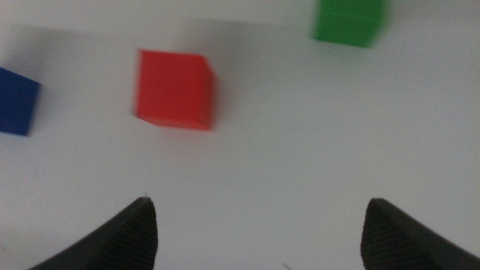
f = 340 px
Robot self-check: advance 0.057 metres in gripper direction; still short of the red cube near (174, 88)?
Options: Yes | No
Yes
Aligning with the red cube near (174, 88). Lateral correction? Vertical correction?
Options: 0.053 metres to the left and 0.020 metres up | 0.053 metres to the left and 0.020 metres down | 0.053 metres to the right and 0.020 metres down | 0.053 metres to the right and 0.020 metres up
0.053 metres to the left and 0.020 metres up
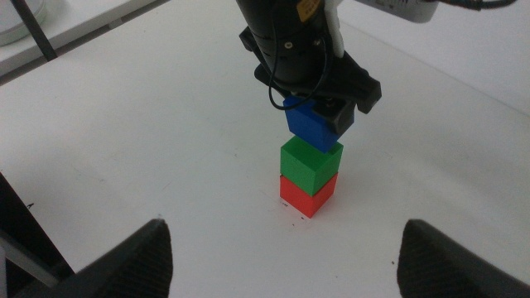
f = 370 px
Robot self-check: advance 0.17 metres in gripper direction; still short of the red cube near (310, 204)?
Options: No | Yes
Yes
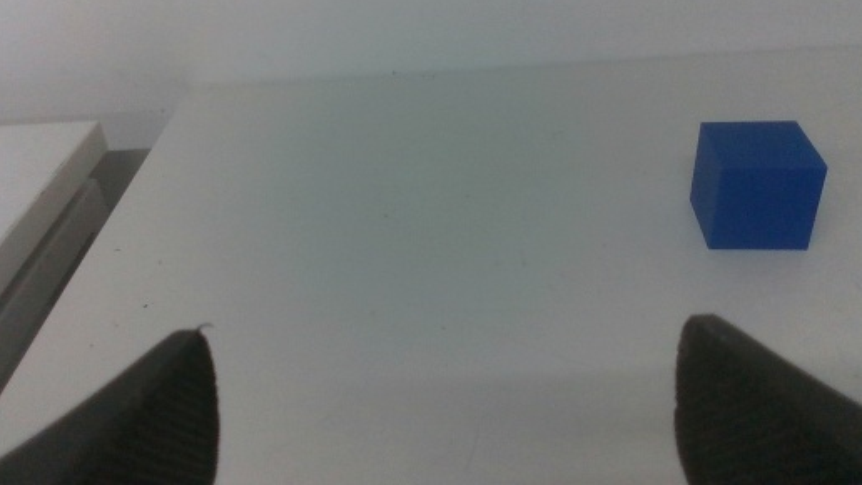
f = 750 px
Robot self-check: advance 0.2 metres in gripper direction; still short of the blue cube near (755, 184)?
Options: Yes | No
Yes
